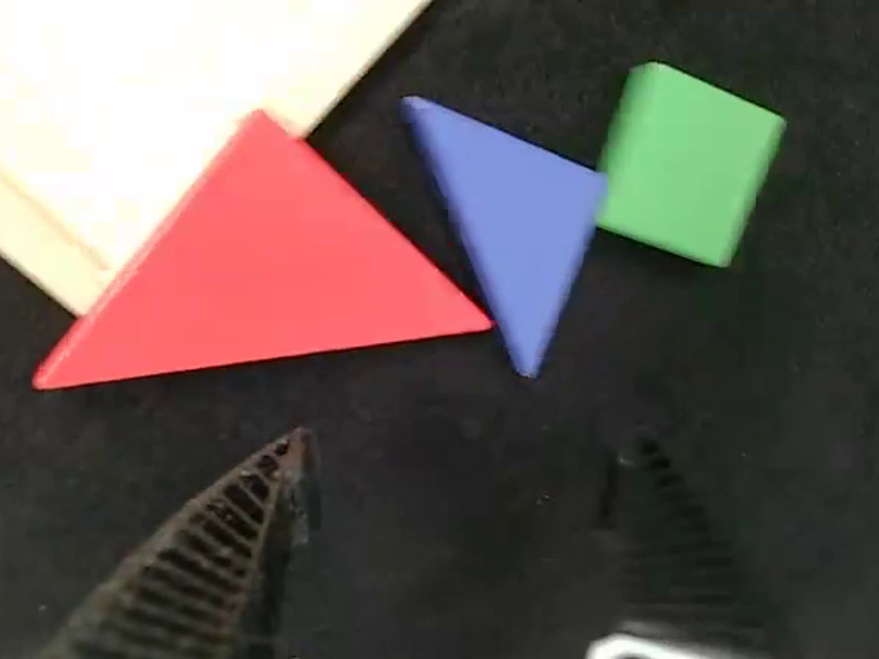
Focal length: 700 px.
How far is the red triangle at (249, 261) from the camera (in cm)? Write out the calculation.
True size ≈ 4.3 cm
Opposite edges: (233, 139), (263, 357)
Size in the image = √((263 - 233)² + (357 - 139)²) = 220 px
Depth = focal length · true size / size in the image = 700 · 4.3 / 220 = 13.7 cm
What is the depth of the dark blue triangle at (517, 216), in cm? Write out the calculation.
True size ≈ 3.5 cm
Opposite edges: (462, 240), (603, 179)
Size in the image = √((603 - 462)² + (240 - 179)²) = 154 px
Depth = focal length · true size / size in the image = 700 · 3.5 / 154 = 15.9 cm
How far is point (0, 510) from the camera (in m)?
0.156
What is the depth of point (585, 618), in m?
0.199
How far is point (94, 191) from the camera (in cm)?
14.1
